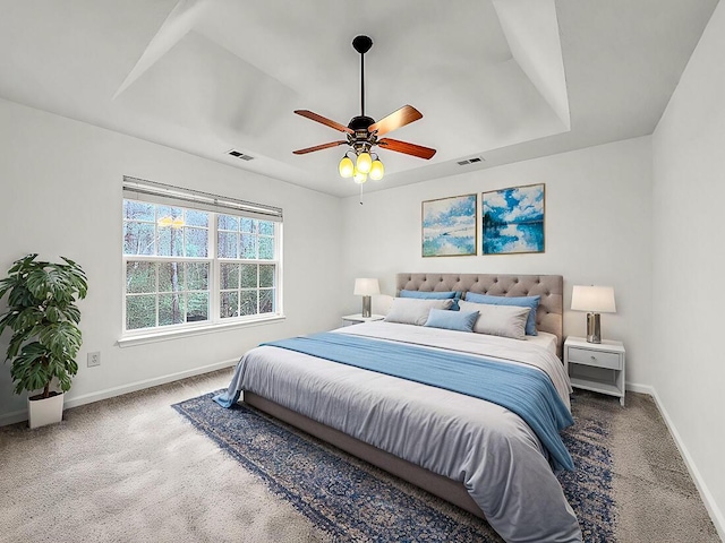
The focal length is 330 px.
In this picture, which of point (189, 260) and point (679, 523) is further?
point (189, 260)

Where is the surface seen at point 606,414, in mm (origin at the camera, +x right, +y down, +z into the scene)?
(2107, 1237, 2816)

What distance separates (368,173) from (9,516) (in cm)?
292

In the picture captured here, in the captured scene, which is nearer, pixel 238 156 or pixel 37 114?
pixel 37 114

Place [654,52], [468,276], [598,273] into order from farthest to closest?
[468,276], [598,273], [654,52]

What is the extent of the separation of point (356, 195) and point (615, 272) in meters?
3.67

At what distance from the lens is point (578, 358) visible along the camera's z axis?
10.4ft

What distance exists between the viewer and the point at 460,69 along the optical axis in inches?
119

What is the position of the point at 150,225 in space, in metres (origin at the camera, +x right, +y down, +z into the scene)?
(-2.30, -0.50, 3.53)

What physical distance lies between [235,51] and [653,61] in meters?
3.08

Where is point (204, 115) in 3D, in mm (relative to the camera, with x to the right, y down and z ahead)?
(-1501, -1480, 3100)

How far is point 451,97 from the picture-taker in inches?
132

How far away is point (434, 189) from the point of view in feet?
15.0

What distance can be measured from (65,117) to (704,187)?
4.79 meters

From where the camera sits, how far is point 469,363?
2328 mm

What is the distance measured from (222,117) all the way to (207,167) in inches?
34.2

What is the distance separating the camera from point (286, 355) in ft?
8.73

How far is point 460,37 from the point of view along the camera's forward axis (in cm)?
262

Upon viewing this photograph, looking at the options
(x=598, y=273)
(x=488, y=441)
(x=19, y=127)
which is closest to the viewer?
(x=488, y=441)

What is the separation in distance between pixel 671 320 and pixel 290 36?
3.74 m

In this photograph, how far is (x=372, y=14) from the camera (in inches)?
93.0

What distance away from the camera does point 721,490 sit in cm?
158

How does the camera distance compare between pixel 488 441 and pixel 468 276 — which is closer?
pixel 488 441
